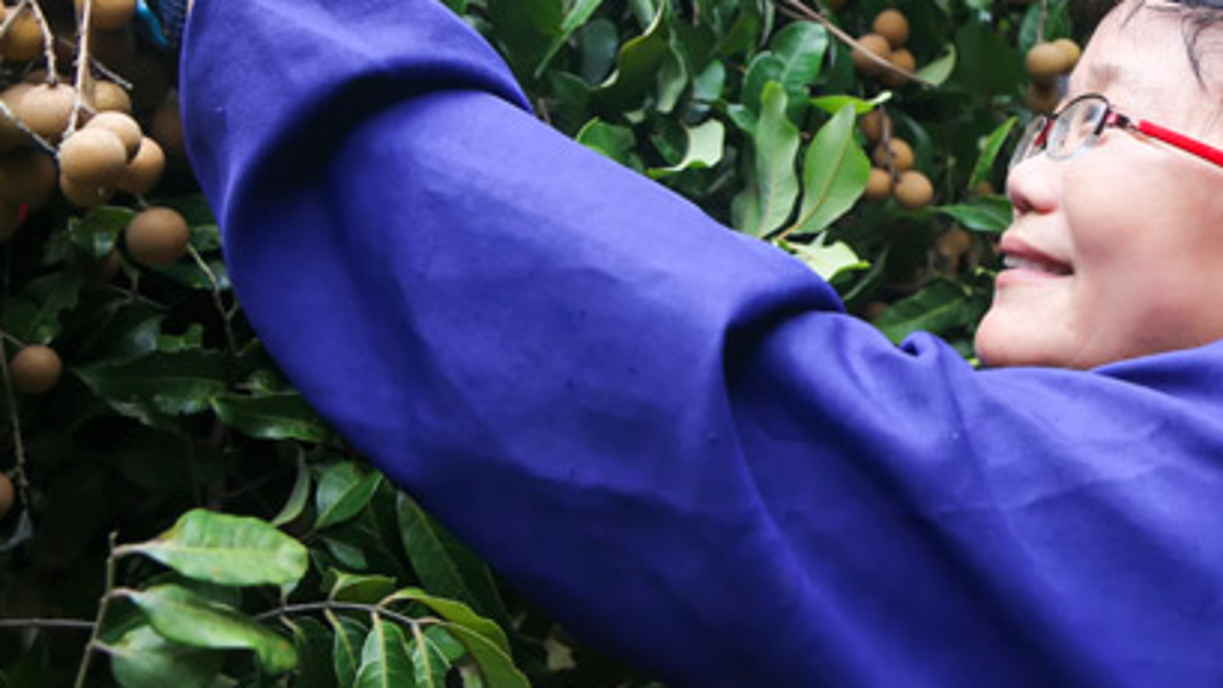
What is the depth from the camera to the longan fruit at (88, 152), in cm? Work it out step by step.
Opposite edges: (57, 156), (127, 156)
True size across the line of sight ~ 3.4 cm
Size in pixels = 127 - 57 = 70 px
Focal length ~ 2030 px
Distance = focal length * true size / size in pixels = 2030 * 3.4 / 70 = 98.6 cm
